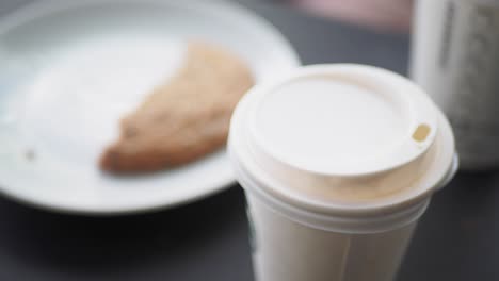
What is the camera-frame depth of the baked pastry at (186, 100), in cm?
71.1
